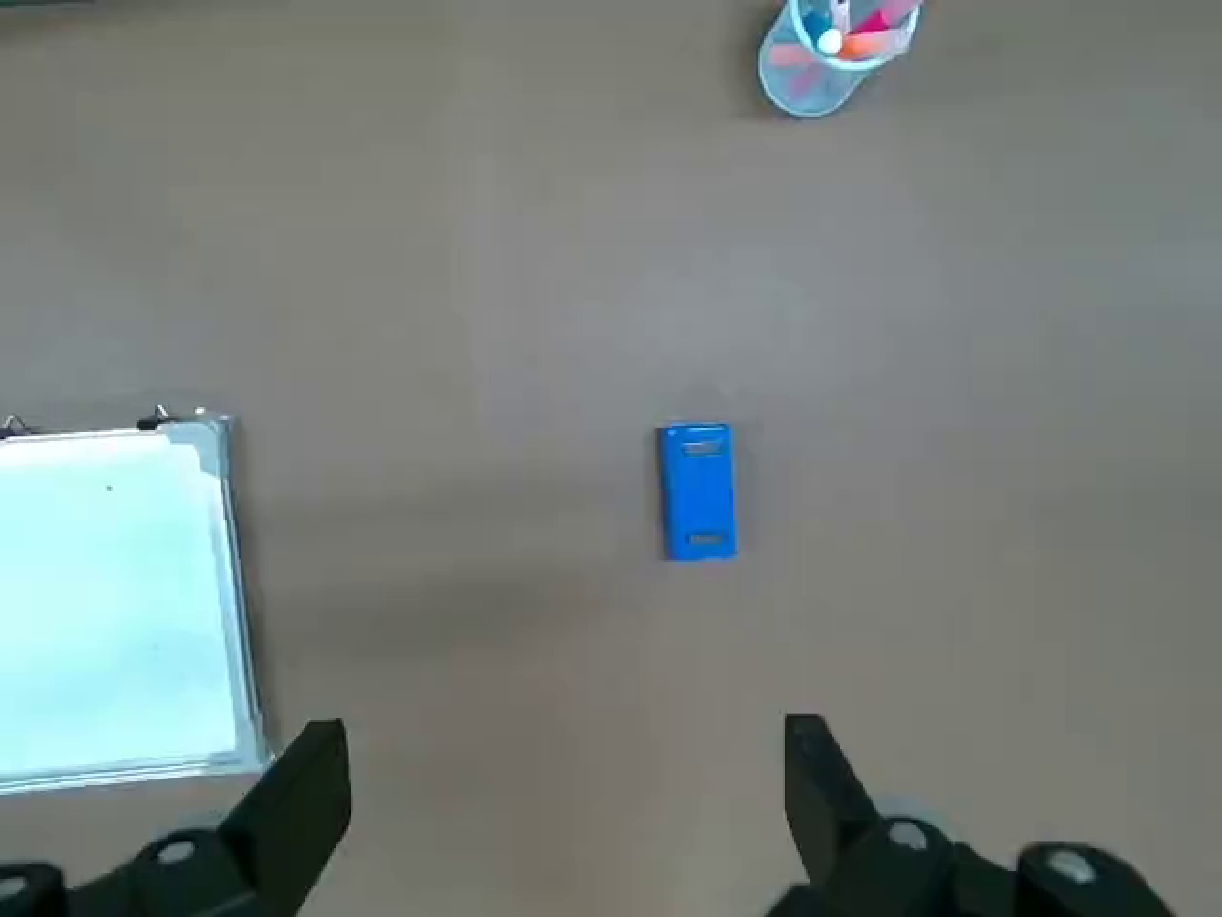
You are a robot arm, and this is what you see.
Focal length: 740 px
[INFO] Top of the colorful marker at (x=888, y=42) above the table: 93 mm.
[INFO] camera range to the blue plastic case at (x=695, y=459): 584 mm.
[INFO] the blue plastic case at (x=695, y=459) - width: 53 mm.
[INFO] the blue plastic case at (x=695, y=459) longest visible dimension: 108 mm.
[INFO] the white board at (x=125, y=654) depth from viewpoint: 604 mm.
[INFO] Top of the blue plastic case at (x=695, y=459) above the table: 30 mm.
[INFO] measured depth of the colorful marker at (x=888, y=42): 497 mm.
